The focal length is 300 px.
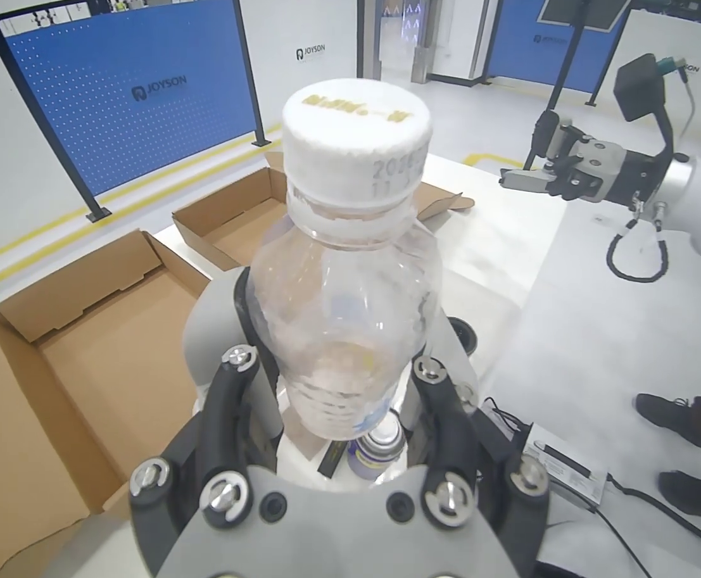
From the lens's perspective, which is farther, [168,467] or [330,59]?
[330,59]

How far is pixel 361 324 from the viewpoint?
86mm

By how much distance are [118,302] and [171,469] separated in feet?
1.549

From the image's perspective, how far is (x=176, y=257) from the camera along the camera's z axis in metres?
0.416

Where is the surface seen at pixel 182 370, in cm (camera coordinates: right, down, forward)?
(-21.1, 10.3, 36.6)

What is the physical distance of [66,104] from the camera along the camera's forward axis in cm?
159.2

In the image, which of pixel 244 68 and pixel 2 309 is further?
pixel 244 68

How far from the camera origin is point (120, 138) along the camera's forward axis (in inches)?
75.16

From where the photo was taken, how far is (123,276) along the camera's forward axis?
435mm

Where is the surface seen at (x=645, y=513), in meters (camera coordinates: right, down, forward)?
(0.898, 0.677, 0.836)

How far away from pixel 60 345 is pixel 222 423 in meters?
0.475

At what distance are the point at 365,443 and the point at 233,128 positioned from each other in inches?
114.33

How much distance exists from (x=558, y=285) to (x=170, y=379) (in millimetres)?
1705

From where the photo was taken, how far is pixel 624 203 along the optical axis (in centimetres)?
33.3

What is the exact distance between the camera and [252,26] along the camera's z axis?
2.195 meters

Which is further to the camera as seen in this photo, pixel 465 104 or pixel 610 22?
pixel 465 104

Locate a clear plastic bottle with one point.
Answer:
(347, 288)

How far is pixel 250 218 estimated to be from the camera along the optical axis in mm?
583
